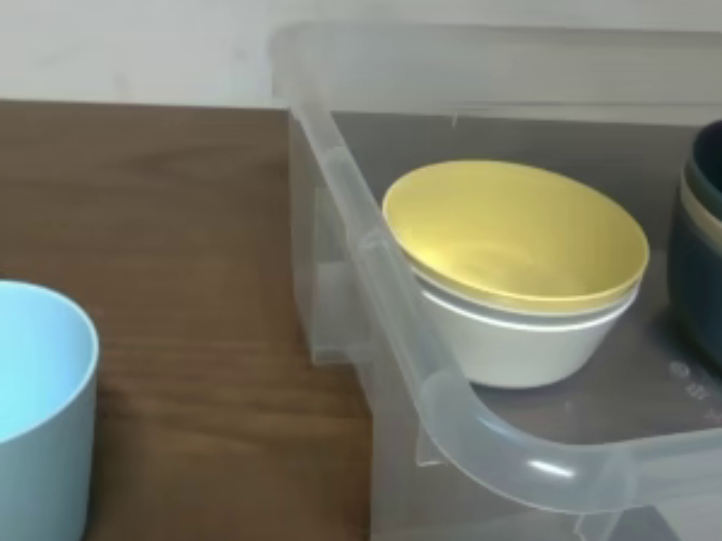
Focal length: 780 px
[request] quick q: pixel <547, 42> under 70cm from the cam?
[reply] yes
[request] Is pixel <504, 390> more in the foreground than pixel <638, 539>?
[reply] no
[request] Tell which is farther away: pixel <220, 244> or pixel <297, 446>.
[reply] pixel <220, 244>
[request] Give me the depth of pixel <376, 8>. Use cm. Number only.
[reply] 56.8
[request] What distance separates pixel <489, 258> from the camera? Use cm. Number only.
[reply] 41.5
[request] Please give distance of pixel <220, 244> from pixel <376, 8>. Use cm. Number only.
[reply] 23.5
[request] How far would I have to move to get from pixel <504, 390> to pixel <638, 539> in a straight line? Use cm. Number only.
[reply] 18.6
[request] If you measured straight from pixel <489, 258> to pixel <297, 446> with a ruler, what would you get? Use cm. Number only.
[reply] 15.1
